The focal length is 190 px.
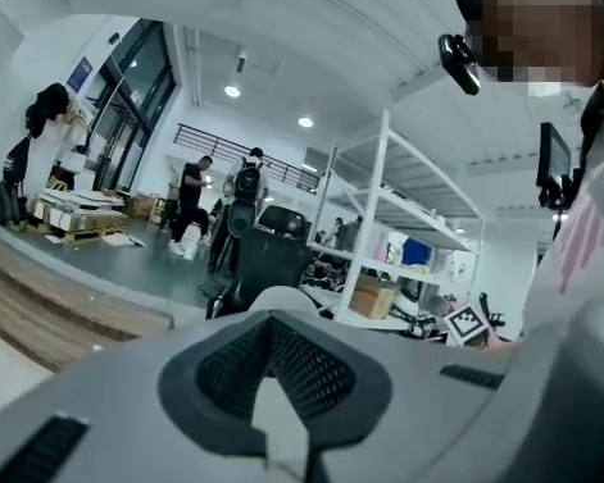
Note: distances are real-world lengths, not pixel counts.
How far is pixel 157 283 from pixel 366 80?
2751mm

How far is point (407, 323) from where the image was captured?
53.09 inches

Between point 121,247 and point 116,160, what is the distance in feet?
9.90

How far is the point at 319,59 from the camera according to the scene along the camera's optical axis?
4.141ft

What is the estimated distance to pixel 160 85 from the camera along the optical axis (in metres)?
3.03

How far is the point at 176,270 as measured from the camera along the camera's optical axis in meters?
1.75

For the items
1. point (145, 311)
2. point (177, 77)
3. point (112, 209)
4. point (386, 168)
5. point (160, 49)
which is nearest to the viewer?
point (145, 311)

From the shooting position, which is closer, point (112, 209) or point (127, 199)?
point (112, 209)

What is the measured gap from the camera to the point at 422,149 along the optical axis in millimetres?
2348

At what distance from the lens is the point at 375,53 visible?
1.26 metres

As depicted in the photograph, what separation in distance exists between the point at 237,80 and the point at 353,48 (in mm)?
4405

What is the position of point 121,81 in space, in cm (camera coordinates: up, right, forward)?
(278.1, -307.3, 172.1)

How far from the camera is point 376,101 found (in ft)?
5.57

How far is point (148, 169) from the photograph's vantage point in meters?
4.00

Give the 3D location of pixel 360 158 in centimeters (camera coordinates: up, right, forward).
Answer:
(69.6, 52.2, 154.7)

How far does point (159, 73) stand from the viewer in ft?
9.25

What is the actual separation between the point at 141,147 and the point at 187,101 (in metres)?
2.46

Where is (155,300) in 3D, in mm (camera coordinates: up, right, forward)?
(-456, -1011, 1113)

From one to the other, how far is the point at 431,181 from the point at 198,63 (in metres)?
5.78

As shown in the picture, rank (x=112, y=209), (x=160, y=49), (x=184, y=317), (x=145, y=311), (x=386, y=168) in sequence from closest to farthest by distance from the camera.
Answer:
1. (x=145, y=311)
2. (x=184, y=317)
3. (x=386, y=168)
4. (x=112, y=209)
5. (x=160, y=49)

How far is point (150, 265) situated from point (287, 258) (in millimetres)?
1415

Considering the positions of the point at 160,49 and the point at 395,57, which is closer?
the point at 395,57

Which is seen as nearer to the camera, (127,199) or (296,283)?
(296,283)
